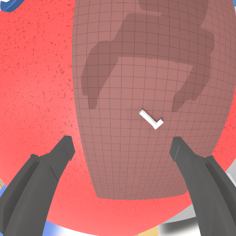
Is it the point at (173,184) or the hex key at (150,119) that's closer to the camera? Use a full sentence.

The point at (173,184) and the hex key at (150,119) differ in depth, and the closer of them is the hex key at (150,119).

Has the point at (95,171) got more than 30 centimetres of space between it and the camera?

nope

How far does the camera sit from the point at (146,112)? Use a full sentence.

In this image, the depth of the point at (146,112) is roughly 15.7 centimetres.

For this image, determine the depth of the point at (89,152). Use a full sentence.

In this image, the depth of the point at (89,152) is roughly 19.7 centimetres.

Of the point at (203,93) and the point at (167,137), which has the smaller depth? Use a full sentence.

Of the two, the point at (203,93) and the point at (167,137), the one nearest the camera is the point at (203,93).

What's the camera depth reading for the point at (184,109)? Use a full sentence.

The point at (184,109) has a depth from the camera of 15.0 centimetres.

